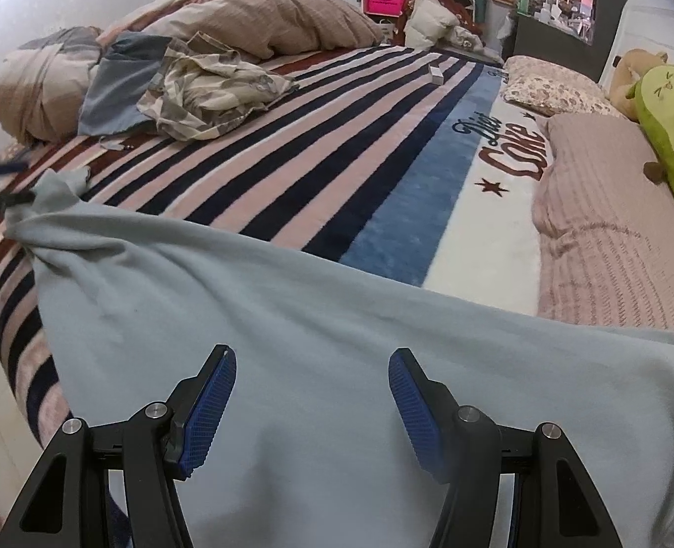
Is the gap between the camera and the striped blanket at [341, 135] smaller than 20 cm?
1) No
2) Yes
1

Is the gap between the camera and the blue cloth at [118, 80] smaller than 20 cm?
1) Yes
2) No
2

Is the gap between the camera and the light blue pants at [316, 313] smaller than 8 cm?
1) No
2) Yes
1

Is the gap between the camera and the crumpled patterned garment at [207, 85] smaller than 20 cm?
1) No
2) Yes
1

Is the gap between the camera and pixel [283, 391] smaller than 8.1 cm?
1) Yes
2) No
2

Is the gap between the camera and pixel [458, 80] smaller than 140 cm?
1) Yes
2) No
1

